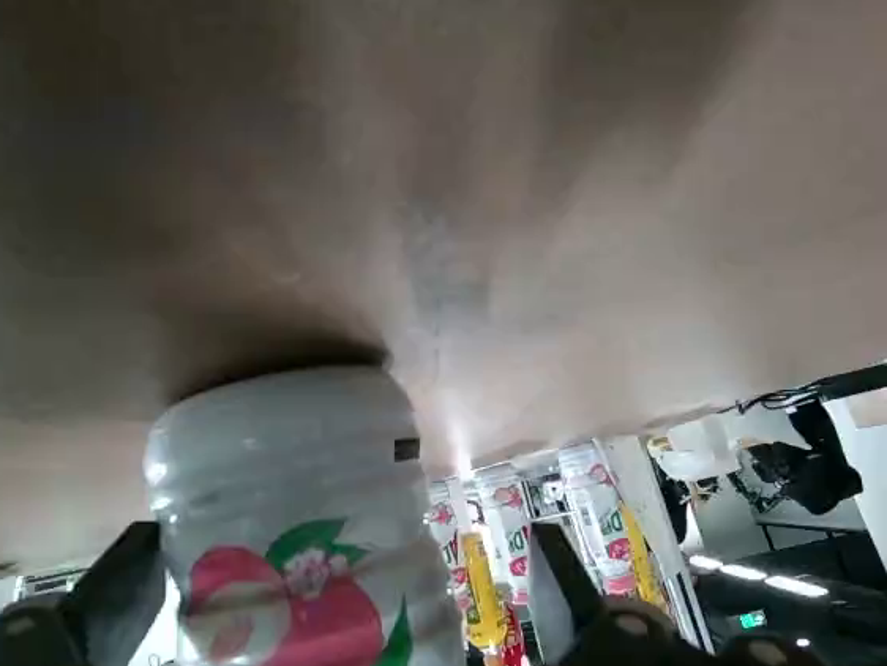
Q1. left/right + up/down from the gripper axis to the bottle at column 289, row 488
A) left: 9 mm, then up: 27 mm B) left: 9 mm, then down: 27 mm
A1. A

